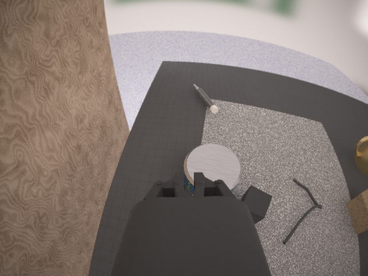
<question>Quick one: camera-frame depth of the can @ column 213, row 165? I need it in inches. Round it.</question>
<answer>9 in</answer>
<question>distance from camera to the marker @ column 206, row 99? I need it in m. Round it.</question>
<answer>0.37 m</answer>
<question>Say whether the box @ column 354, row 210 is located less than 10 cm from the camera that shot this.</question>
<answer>no</answer>
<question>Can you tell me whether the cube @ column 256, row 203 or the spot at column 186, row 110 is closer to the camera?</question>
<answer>the cube @ column 256, row 203</answer>
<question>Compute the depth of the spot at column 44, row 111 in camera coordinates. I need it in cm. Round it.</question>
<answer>28 cm</answer>
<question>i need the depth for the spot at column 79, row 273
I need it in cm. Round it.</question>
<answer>34 cm</answer>
